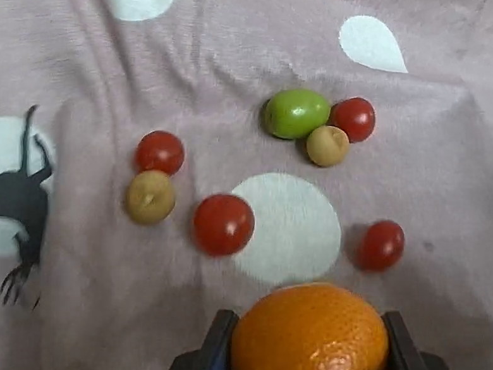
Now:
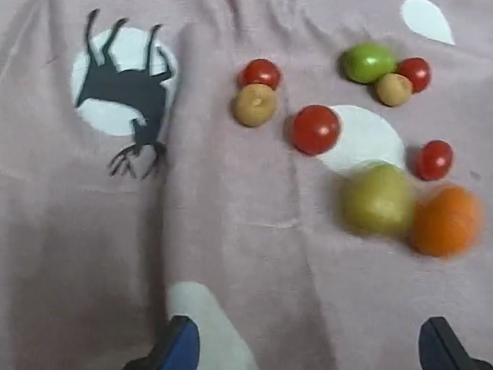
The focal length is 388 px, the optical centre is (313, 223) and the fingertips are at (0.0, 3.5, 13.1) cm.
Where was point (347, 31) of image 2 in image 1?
[268, 74]
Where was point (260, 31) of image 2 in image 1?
[158, 90]
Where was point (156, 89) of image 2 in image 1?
[36, 193]
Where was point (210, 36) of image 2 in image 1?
[91, 114]
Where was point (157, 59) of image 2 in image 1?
[34, 153]
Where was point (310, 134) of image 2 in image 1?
[215, 234]
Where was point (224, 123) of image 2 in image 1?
[115, 224]
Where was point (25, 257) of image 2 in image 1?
out of view
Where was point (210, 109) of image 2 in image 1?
[95, 212]
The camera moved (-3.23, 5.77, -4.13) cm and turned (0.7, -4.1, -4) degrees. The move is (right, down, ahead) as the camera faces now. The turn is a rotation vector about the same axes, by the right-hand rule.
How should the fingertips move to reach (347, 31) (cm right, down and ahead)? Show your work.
Same point in image 1: (268, 74)
Lens distortion: too large to triangulate
Estimated depth ≈ 27.8 cm
Right of the camera ≈ 2.7 cm
Down from the camera ≈ -15.1 cm
From the fingertips = (right, down, depth) − fingertips = (2.7, -15.1, 27.8) − (0.0, 3.5, 13.1) = (2.7, -18.6, 14.7) cm
Would closing now pinch that exact spot? no
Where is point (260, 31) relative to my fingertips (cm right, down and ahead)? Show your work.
Same point in image 1: (158, 90)
Lens distortion: too large to triangulate
Estimated depth ≈ 25.9 cm
Right of the camera ≈ -3.9 cm
Down from the camera ≈ -14.1 cm
From the fingertips = (right, down, depth) − fingertips = (-3.9, -14.1, 25.9) − (0.0, 3.5, 13.1) = (-3.9, -17.6, 12.8) cm
Would closing now pinch that exact spot? no
